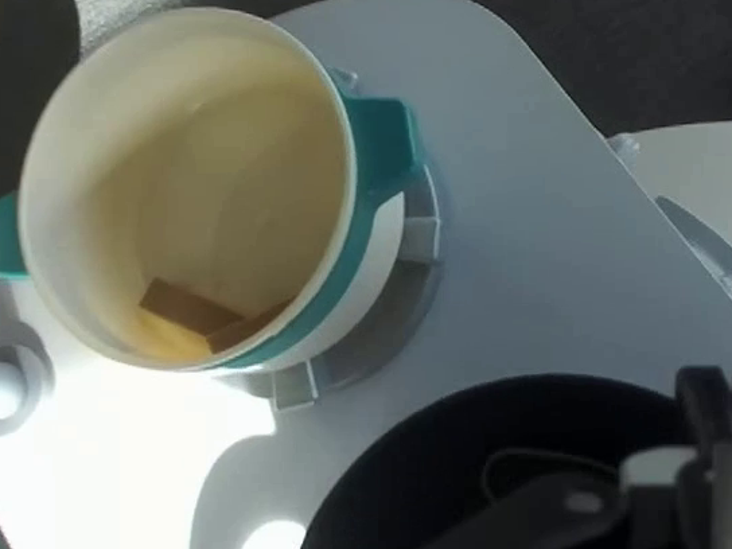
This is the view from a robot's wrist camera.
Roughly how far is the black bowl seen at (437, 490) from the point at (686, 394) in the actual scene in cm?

16 cm

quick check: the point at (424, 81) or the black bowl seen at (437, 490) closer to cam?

the black bowl seen at (437, 490)

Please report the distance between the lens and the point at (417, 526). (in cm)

31 cm

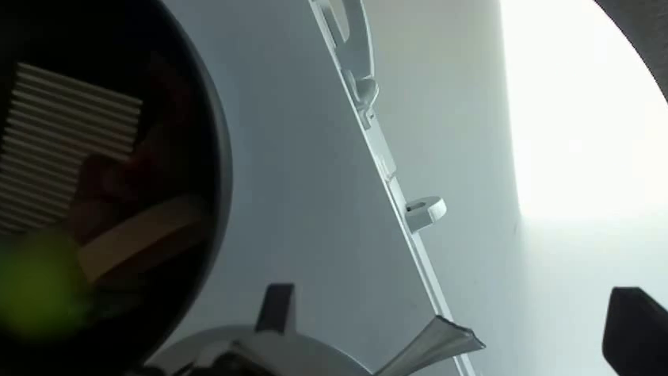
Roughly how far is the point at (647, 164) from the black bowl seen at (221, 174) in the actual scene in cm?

63 cm

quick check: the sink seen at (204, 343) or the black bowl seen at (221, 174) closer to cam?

the black bowl

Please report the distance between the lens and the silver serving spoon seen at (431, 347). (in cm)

21 cm

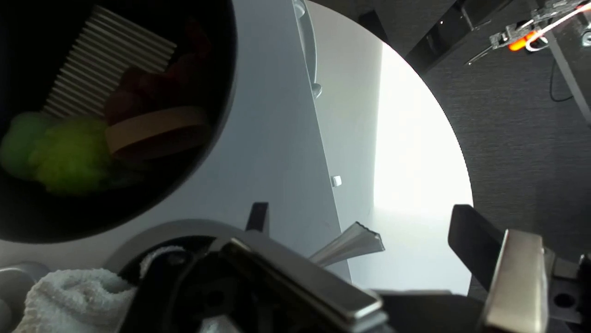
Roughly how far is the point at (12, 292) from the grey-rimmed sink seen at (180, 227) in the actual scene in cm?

11 cm

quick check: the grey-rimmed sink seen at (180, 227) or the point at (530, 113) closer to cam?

the grey-rimmed sink seen at (180, 227)

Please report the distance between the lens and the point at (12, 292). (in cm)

22 cm

